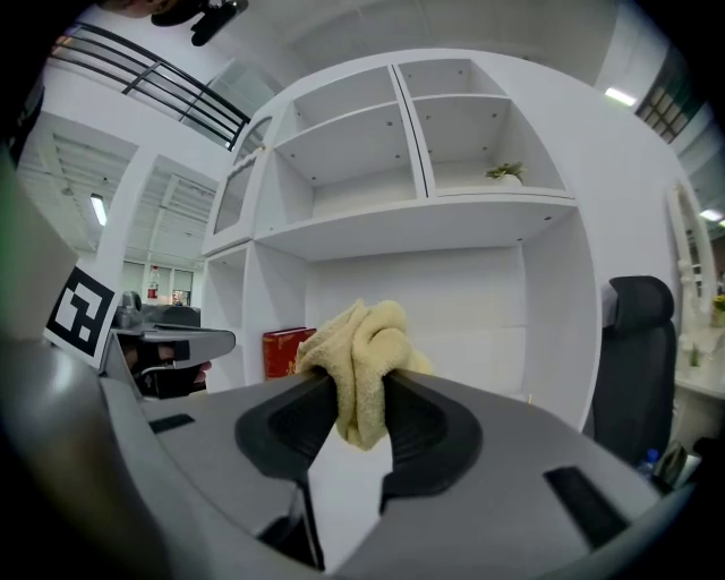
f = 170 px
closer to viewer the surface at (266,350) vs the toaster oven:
Not in view.
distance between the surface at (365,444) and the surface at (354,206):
0.62 m.
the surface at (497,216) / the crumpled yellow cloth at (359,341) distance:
0.34 m.
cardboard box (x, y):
No cardboard box in this image.
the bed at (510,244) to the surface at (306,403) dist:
Can't see any bed.
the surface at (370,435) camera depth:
0.09 m.
